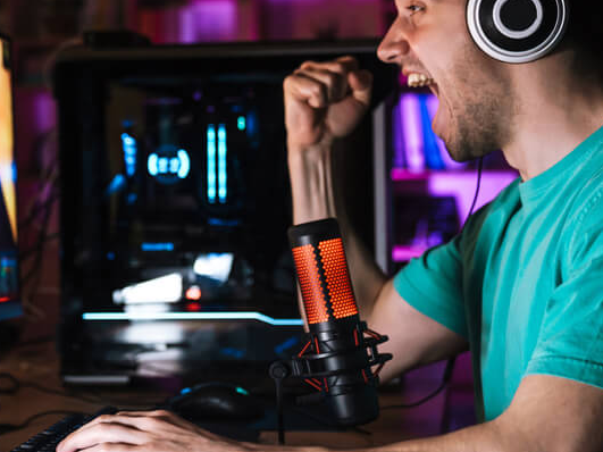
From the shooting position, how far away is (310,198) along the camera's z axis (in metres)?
1.22

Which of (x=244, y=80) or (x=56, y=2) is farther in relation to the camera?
(x=56, y=2)

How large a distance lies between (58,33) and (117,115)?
256 cm

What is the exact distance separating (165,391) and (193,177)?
307 mm

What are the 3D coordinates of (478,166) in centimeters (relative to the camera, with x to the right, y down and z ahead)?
(25, -8, 124)

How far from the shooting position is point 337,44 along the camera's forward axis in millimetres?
1265

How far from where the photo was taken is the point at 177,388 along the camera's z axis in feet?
4.16

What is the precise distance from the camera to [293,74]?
123 cm

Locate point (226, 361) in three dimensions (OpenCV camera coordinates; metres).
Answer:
(-0.11, 0.19, 1.27)

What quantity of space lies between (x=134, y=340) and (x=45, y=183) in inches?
14.9

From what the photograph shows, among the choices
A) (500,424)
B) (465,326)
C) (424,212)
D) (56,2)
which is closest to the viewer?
(500,424)

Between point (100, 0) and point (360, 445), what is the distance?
3093 mm

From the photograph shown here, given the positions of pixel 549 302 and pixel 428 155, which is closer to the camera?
pixel 549 302

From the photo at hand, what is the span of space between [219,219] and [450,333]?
1.17 ft

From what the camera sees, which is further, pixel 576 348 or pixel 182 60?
pixel 182 60

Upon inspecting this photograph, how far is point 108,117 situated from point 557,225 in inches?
26.6

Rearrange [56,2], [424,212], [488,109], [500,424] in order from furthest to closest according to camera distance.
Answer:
[56,2] → [424,212] → [488,109] → [500,424]

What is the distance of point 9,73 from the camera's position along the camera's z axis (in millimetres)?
1236

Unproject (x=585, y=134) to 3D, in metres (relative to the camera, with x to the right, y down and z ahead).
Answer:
(0.30, -0.10, 0.95)

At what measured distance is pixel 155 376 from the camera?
1.28 m

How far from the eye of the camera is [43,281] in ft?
4.99

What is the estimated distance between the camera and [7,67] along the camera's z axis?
1.22 m

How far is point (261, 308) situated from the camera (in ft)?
4.14
